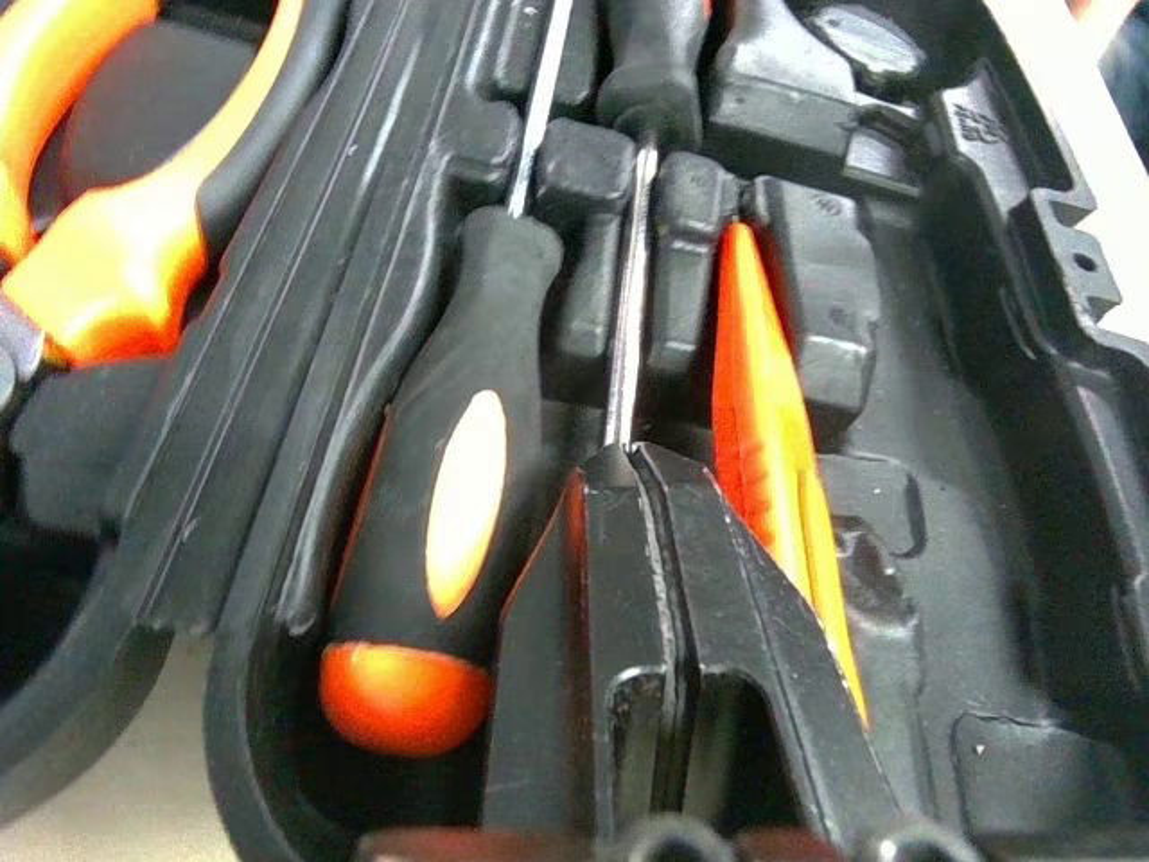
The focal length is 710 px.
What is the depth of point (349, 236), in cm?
10.8
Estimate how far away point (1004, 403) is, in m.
0.138
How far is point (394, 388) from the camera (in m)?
0.100
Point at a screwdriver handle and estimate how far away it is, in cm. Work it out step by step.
Location: (649, 97)
Edges: (612, 70), (695, 75)
Size in the image = √((695 - 612)² + (75 - 70)²) = 83 px
Physical size ≈ 1.7 cm
Distance = focal length × physical size / size in the image = 710 × 1.7 / 83 = 14.5 cm
